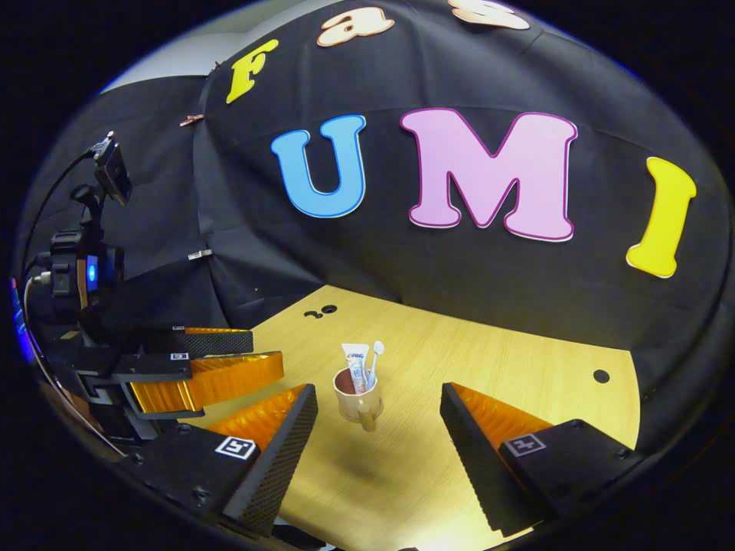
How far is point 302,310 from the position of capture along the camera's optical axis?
82.8 centimetres

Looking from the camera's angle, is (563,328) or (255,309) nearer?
(563,328)

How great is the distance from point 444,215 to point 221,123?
2.519ft

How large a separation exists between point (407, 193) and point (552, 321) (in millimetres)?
512

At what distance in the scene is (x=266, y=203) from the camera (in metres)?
0.75

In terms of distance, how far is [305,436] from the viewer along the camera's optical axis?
104mm

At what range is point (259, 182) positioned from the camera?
70.3cm

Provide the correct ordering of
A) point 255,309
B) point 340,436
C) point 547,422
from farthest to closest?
point 255,309, point 340,436, point 547,422

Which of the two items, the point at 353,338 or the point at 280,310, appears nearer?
the point at 353,338

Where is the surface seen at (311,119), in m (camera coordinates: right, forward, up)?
(-0.144, 0.495, 0.450)

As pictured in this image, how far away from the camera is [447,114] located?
0.38 meters

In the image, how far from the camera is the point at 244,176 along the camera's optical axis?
27.67 inches

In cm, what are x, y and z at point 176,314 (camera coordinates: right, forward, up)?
(-83.3, 81.7, -18.2)

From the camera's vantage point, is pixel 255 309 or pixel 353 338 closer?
pixel 353 338

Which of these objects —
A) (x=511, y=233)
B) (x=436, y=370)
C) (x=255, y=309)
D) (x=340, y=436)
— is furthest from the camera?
(x=255, y=309)

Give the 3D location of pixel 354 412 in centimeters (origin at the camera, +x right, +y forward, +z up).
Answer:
(-2.5, 37.8, -28.0)

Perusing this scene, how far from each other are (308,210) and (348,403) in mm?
573

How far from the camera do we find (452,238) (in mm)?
528

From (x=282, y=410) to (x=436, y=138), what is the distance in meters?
0.54

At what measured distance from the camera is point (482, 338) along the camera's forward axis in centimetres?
57.7

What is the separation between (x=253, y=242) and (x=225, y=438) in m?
0.93

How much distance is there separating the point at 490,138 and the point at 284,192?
1.944ft

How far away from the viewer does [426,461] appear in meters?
0.29
